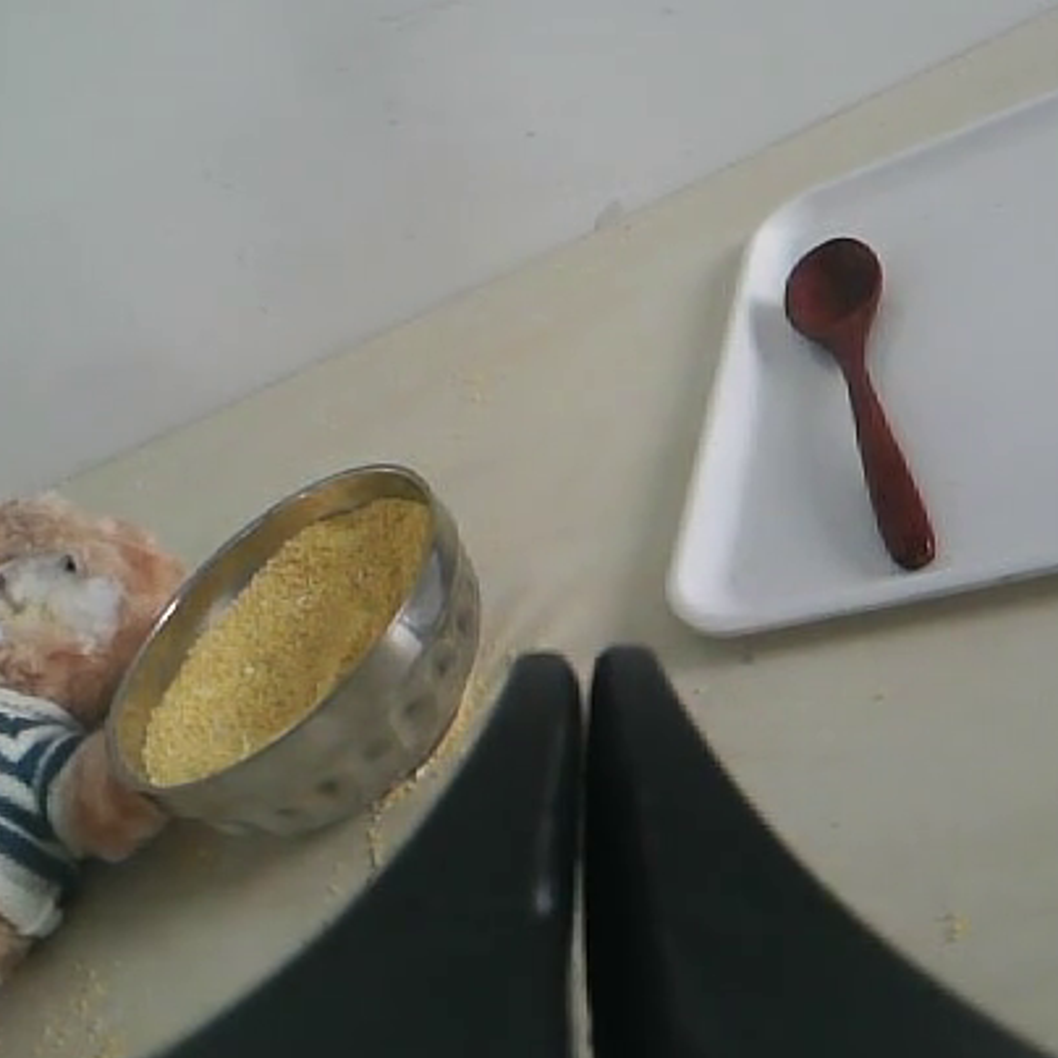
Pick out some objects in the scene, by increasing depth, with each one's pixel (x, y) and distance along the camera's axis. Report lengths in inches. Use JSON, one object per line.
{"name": "metal bowl", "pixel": [394, 708], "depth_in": 15.8}
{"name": "yellow grain", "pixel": [307, 616], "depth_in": 18.9}
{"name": "dark red wooden spoon", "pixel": [834, 291], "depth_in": 20.0}

